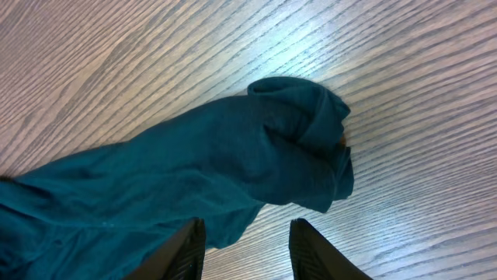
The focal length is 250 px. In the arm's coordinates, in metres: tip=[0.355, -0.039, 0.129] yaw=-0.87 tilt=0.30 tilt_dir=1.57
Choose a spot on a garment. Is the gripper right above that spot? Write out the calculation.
Garment: pixel (303, 148)
Spot straight below the gripper: (280, 149)
Gap right in the image: about 0.018 m
Gap up in the image: about -0.001 m
Image right, in the arm's axes = (cos(yaw), sin(yaw)) = (cos(-0.87), sin(-0.87)) = (0.645, -0.764)
Image up, in the arm's axes = (-sin(yaw), cos(yaw)) = (0.764, 0.645)
Move = gap right * image right + gap up * image up = 0.018 * (0.645, -0.764) + (-0.001) * (0.764, 0.645) = (0.011, -0.014) m
New position = tip + move = (0.355, -0.039) + (0.011, -0.014) = (0.366, -0.053) m
Length of the move = sqrt(0.011^2 + (-0.014)^2) = 0.018 m
Lined up (within 0.02 m)? 0.018 < 0.02, so yes
